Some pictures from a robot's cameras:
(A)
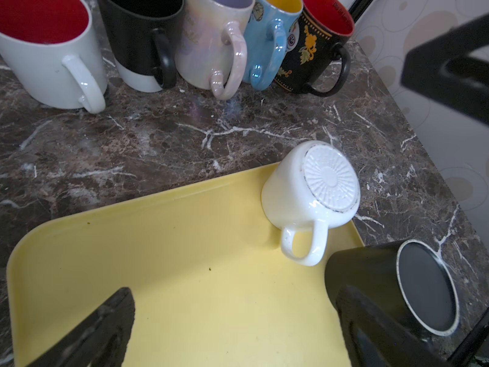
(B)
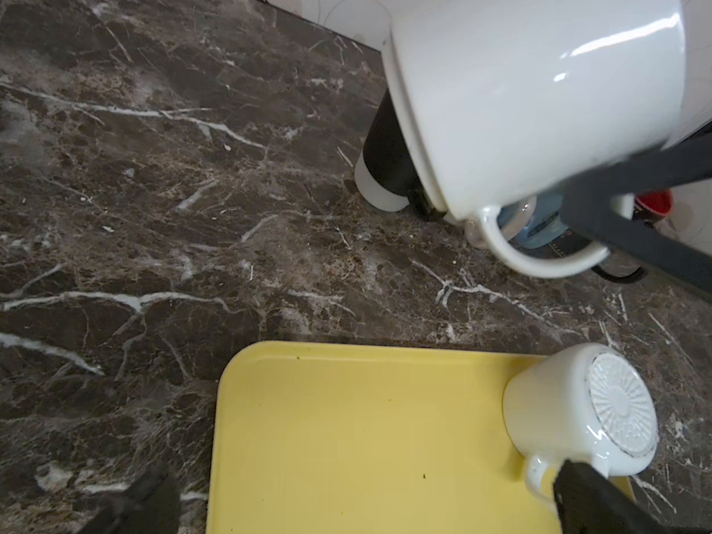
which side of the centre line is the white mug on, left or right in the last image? right
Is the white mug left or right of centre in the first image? left
